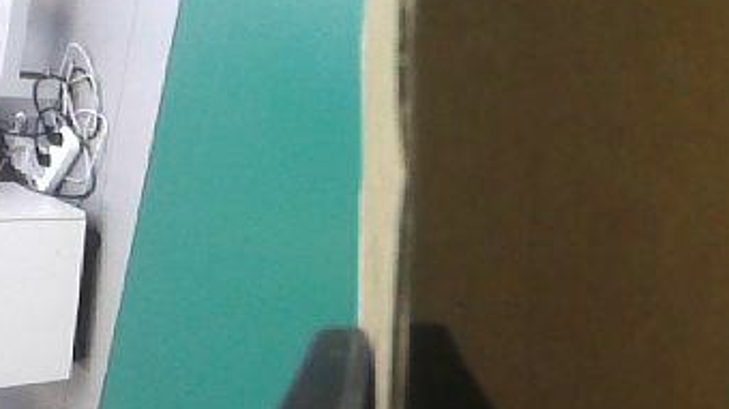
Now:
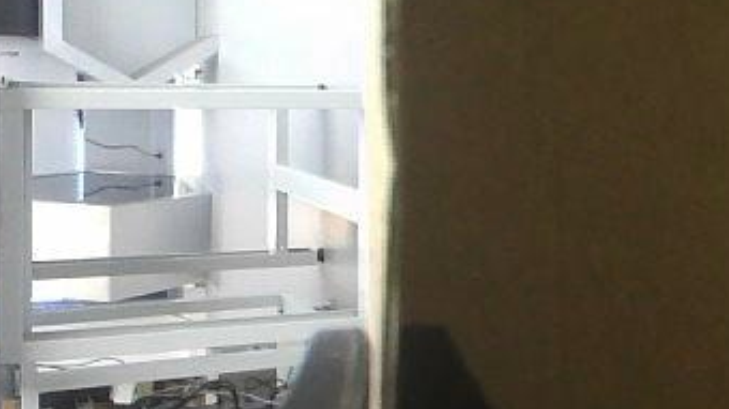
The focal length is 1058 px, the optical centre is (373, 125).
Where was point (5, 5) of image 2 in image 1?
out of view
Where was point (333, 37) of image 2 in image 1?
out of view
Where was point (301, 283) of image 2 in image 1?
out of view
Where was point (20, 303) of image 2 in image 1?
out of view
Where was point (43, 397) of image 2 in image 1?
out of view
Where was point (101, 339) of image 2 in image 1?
out of view
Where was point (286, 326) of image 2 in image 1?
out of view
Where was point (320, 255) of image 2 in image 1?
out of view
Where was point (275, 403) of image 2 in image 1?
out of view
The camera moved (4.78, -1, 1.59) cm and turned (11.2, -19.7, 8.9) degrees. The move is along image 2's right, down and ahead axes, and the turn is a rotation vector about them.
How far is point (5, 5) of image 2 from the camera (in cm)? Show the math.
Match in image 1: out of view, so can't triangulate
Estimated depth: about 460.7 cm
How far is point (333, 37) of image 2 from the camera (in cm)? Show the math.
Match in image 1: out of view, so can't triangulate
Estimated depth: about 321.8 cm
